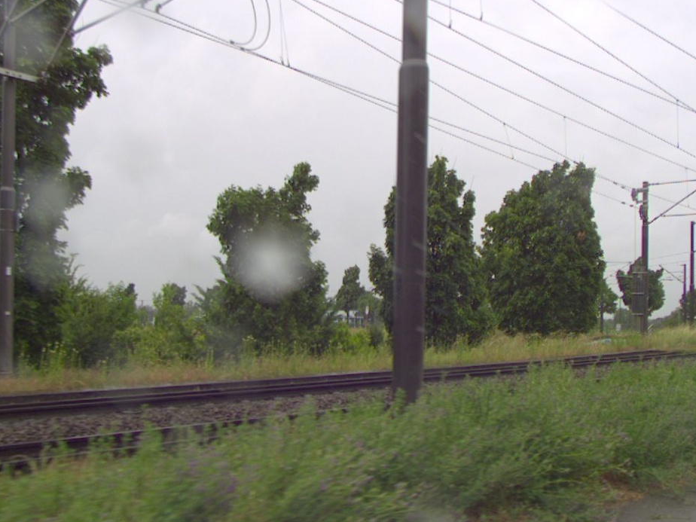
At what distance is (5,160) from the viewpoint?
51.1 feet

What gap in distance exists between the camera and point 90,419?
8.65 m

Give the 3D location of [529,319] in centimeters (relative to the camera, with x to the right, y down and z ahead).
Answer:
(903, 287, 3790)

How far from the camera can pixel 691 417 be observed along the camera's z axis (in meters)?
7.15

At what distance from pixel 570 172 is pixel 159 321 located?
96.4 ft

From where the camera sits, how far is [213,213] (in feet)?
74.5

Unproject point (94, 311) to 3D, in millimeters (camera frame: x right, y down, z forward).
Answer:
(-12465, 2375, 35952)

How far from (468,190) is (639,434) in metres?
26.0

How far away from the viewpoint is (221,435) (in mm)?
8646

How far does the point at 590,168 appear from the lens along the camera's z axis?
1640 inches

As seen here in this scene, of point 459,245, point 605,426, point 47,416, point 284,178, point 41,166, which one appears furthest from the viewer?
point 459,245

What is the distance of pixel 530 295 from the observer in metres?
37.7

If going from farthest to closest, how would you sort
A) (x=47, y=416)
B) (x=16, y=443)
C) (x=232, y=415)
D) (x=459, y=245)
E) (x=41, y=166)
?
(x=459, y=245) > (x=41, y=166) > (x=232, y=415) > (x=47, y=416) > (x=16, y=443)

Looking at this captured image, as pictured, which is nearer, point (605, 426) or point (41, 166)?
point (605, 426)

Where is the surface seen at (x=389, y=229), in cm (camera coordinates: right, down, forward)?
(163, -118, 3024)

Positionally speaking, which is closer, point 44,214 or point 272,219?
point 44,214

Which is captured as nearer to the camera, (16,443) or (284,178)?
(16,443)

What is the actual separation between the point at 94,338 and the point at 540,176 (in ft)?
78.8

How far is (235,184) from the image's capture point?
23.5 meters

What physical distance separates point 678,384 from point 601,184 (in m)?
35.3

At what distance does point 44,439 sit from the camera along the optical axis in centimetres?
732

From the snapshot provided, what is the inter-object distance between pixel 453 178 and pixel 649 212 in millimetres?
9669

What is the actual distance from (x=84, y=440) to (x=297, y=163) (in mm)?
17493
